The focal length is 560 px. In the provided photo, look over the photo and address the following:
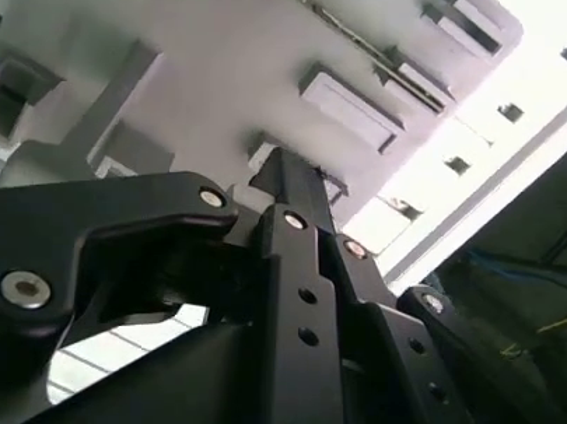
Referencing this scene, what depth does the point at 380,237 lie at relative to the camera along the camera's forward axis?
34.9 cm

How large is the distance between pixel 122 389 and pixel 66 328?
1.1cm

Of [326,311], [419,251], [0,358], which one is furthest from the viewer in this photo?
[419,251]

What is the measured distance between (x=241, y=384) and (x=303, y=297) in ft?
0.07

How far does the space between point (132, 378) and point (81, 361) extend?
37.2 centimetres

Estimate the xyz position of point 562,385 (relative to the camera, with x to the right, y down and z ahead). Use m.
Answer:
(0.688, 0.430, 1.405)

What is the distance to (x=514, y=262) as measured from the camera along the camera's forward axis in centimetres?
130.9

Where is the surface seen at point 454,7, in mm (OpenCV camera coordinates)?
(76, -91, 250)

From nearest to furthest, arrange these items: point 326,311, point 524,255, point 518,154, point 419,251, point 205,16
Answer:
point 326,311 → point 205,16 → point 518,154 → point 419,251 → point 524,255

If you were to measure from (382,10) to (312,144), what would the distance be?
7.8cm

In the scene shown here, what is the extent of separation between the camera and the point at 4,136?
0.864ft

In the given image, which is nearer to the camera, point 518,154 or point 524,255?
point 518,154

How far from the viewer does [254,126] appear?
0.984 feet

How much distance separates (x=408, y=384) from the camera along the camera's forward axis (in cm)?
8.6

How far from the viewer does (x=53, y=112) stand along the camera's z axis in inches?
11.58

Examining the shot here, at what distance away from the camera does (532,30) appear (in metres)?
0.28

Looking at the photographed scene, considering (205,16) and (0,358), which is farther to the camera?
(205,16)

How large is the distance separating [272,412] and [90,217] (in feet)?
0.15

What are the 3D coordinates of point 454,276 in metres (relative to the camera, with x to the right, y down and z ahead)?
(0.411, 0.156, 1.364)

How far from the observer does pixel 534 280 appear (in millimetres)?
1354

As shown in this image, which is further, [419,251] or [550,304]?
[550,304]

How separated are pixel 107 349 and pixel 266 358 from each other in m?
0.36

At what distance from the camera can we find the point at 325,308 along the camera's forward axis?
97 millimetres
